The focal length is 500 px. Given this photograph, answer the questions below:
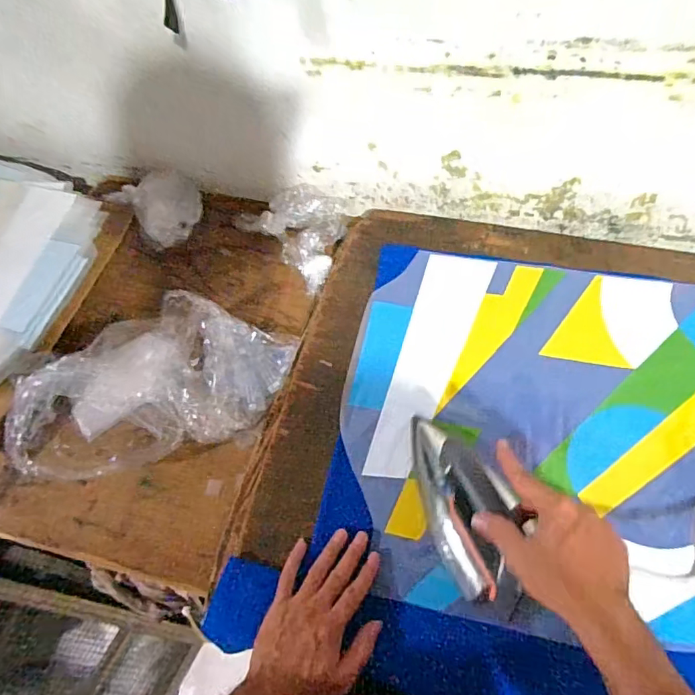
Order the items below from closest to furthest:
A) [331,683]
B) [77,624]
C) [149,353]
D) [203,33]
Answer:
[331,683] → [203,33] → [149,353] → [77,624]

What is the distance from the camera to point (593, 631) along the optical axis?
13.77 inches

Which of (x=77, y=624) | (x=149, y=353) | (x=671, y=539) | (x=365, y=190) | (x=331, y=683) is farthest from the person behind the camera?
(x=77, y=624)

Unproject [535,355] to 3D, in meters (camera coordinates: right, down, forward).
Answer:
(0.246, 0.010, 0.650)

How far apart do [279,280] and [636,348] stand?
1.696ft

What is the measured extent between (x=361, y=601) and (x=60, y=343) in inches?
21.02

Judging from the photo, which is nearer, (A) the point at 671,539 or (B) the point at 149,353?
(A) the point at 671,539

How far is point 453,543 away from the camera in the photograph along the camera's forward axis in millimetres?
531

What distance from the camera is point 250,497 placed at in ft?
2.001

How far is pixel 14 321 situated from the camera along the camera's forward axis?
709 mm

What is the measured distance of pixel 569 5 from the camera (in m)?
0.497

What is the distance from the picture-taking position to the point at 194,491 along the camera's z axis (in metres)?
0.645

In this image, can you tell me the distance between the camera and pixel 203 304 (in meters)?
0.730

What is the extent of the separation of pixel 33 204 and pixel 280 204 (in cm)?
41.6

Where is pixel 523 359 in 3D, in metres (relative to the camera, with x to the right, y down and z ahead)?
(0.231, 0.016, 0.650)

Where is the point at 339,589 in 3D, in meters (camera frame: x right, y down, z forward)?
(-0.008, 0.253, 0.519)

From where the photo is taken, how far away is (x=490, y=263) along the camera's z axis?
2.375 feet

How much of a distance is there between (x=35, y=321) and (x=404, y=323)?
525 millimetres

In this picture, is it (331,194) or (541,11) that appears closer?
(541,11)

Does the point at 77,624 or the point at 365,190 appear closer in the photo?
the point at 365,190

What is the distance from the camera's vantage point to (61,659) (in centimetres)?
112.3

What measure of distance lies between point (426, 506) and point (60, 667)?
42.24 inches

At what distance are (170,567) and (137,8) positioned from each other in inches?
27.91
